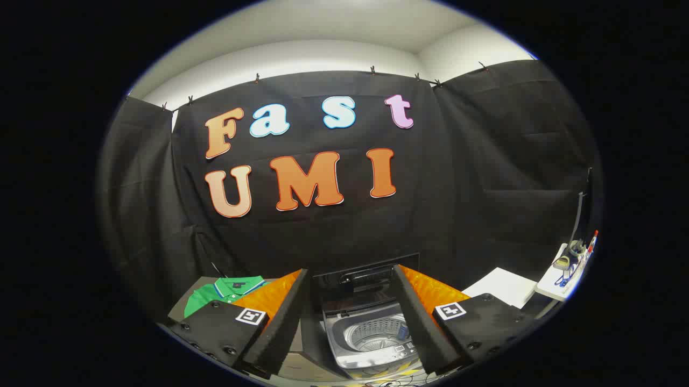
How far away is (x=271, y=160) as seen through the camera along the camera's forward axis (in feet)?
3.084

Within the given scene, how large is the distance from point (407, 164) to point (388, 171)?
5.94 inches

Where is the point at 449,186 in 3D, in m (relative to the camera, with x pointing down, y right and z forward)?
(-0.117, 0.734, 1.133)

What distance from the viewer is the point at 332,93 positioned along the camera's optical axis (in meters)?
0.961

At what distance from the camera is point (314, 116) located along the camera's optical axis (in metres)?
0.958

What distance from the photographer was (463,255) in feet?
3.504

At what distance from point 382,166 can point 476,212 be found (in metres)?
0.746

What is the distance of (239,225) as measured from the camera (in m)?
0.951

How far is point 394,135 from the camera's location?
106.7cm

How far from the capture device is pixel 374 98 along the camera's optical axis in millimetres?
1019

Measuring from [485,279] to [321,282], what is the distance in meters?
0.833

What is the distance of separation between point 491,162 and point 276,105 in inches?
57.12

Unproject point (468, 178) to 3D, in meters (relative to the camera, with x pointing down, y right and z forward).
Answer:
(-0.179, 0.825, 1.006)

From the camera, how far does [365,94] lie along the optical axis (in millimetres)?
1005

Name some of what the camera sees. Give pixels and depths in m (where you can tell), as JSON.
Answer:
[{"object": "small top-loading washing machine", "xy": [371, 336]}, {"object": "green polo shirt", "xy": [223, 294], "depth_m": 0.367}, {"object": "small white shelf", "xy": [550, 284]}]

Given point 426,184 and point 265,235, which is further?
point 426,184
